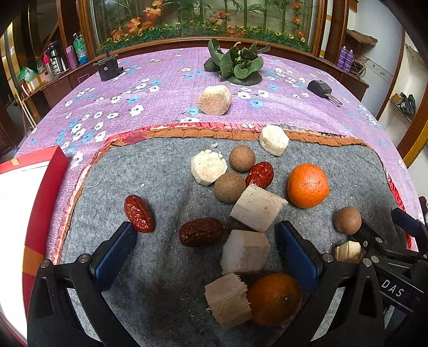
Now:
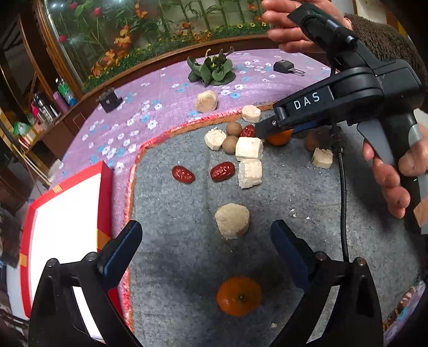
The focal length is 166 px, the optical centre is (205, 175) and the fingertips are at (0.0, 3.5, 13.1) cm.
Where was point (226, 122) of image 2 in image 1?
[234, 140]
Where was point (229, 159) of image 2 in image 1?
[219, 209]
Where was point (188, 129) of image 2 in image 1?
[174, 133]
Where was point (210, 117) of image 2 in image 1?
[212, 124]
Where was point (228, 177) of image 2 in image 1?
[207, 244]
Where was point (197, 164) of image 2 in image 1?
[166, 204]
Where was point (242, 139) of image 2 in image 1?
[250, 194]
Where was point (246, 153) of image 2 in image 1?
[250, 221]
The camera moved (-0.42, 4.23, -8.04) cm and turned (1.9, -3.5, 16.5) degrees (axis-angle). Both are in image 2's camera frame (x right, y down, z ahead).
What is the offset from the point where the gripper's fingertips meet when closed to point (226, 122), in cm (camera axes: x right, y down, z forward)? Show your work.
Same point in image 1: (234, 140)
Lens distortion: too large to triangulate
Depth ≈ 23.6 cm
Right of the camera ≈ 3.1 cm
Down from the camera ≈ -7.9 cm
Offset = (right, down, depth) − fingertips = (3.1, -7.9, 23.6) − (0.0, 3.5, 13.1) = (3.1, -11.4, 10.5) cm
Is that point where the fingertips would close? no
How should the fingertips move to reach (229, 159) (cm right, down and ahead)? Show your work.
Same point in image 1: (219, 209)
Lens distortion: small
Without the rotation = (219, 209) rotated by (-1.9, 3.5, -16.5) degrees = (239, 208)
Parallax in y = 208 − 159 = 49 px
Pixels from centre = 208 − 175 = 33 px
Depth = (focal length × move down − pixels from centre × move ahead) / parallax = (166 × 4.23 − 33 × (-8.04)) / 49 = (702.18 − (-265.32)) / 49 = 967.5 / 49 = 19.7 cm
Right of the camera = (x − centre x) × depth / focal length = (229 − 205) × 19.7 / 166 = 2.8 cm
Down from the camera = (y − centre y) × depth / focal length = (159 − 175) × 19.7 / 166 = -1.9 cm
Offset = (right, down, depth) − fingertips = (2.8, -1.9, 19.7) − (0.0, 3.5, 13.1) = (2.8, -5.4, 6.6) cm
Is that point where the fingertips would close? no
